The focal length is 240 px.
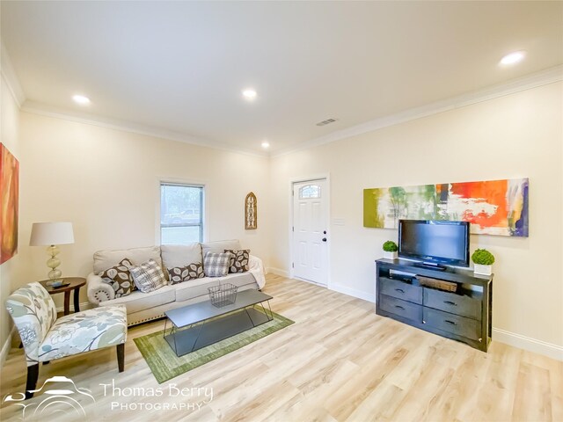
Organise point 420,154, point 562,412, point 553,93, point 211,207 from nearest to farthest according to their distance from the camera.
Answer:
point 562,412, point 553,93, point 420,154, point 211,207

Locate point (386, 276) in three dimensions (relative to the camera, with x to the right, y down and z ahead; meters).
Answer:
(1.44, 0.90, 3.31)

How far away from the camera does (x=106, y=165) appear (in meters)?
3.55

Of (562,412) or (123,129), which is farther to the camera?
(123,129)

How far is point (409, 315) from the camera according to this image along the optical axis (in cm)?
301

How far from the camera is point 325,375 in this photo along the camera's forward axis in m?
2.13

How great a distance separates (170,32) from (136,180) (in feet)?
8.37

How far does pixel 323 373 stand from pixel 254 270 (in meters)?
2.24

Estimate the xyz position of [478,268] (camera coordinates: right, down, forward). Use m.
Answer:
(2.14, 0.63, 2.64)

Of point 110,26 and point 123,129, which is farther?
point 123,129

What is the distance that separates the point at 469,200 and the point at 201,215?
13.4 ft

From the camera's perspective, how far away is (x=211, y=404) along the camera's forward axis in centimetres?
182

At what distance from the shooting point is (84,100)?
2982 mm

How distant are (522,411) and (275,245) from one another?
4250mm

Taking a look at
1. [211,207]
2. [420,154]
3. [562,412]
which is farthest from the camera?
[211,207]

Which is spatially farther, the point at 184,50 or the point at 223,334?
the point at 223,334

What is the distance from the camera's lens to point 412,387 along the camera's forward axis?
6.48 ft

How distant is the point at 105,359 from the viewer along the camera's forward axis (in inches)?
92.9

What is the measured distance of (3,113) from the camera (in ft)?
7.40

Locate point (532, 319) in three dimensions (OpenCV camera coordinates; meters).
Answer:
(2.59, 1.12, 2.50)

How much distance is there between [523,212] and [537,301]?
3.01 feet

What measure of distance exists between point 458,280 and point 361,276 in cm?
147

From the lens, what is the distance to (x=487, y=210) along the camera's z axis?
271 centimetres
